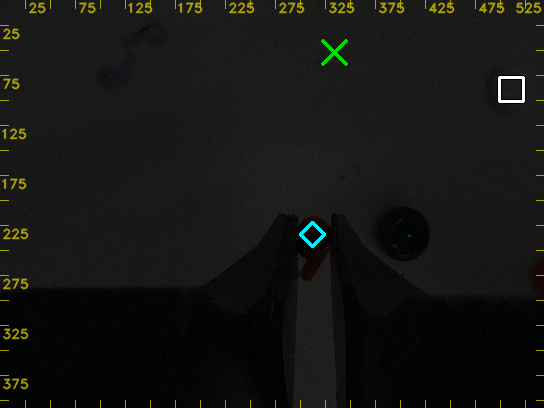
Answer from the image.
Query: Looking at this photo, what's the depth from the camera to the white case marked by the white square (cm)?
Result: 37.5 cm
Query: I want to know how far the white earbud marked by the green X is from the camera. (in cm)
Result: 34.2 cm
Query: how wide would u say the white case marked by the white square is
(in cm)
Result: 5.1 cm
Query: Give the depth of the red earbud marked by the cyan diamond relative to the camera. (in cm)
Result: 13.3 cm
